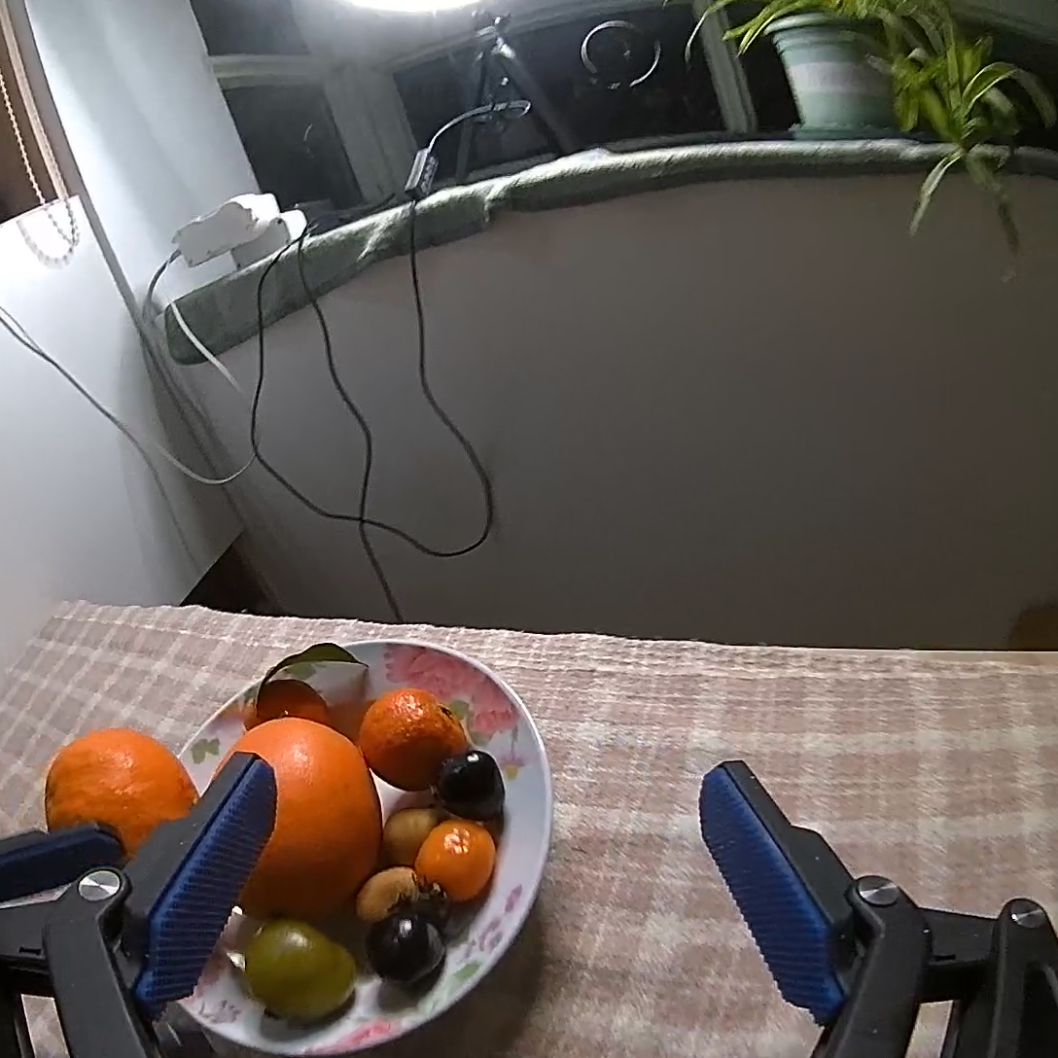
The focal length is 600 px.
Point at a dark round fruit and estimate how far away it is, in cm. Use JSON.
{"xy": [471, 789], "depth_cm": 18.8}
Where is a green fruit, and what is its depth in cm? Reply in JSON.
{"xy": [298, 973], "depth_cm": 14.5}
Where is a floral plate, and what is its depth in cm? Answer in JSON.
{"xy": [481, 930], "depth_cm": 16.2}
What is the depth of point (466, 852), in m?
0.17
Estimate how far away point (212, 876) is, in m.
0.09
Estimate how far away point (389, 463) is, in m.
0.59
